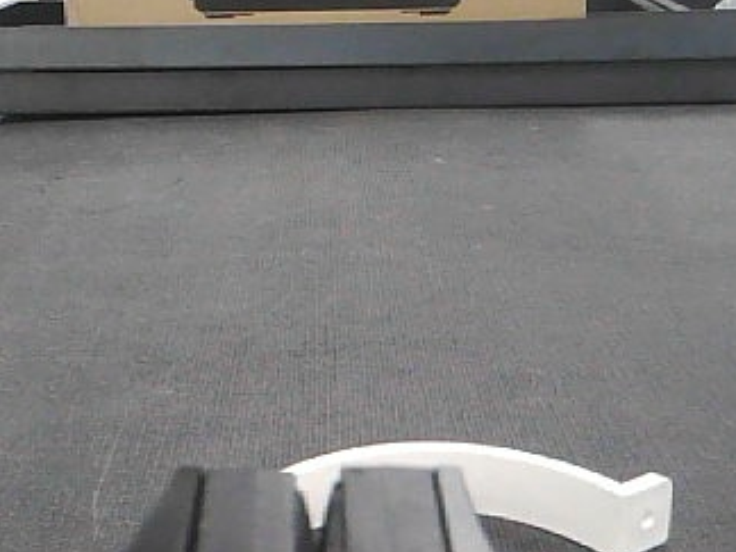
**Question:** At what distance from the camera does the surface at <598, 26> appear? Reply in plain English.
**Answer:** Looks like 97.2 centimetres.

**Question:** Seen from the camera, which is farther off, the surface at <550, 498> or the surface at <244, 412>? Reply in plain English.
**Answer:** That's the surface at <244, 412>.

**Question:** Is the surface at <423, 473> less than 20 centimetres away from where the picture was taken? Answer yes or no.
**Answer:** yes

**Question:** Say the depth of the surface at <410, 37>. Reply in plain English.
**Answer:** I'd estimate 96.1 centimetres.

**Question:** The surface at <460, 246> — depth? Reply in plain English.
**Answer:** The surface at <460, 246> sits about 66.5 centimetres away.

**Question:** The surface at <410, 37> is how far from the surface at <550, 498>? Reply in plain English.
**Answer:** It's about 63.6 centimetres.

